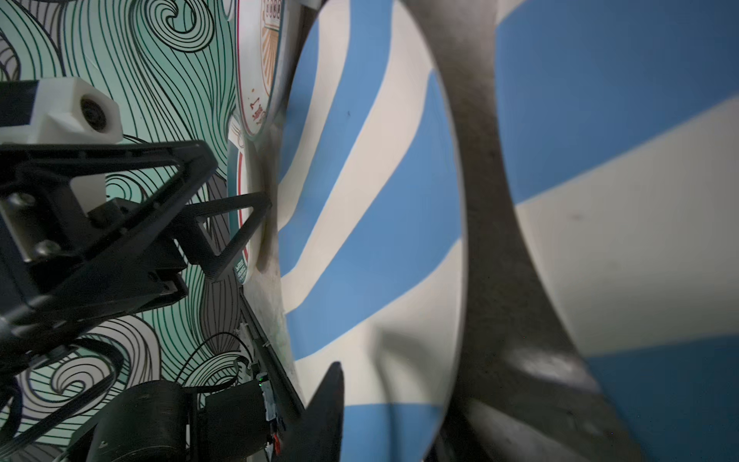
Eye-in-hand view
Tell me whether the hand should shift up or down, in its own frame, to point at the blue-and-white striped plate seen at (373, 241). Up
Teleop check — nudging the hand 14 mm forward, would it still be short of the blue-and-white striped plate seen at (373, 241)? Yes
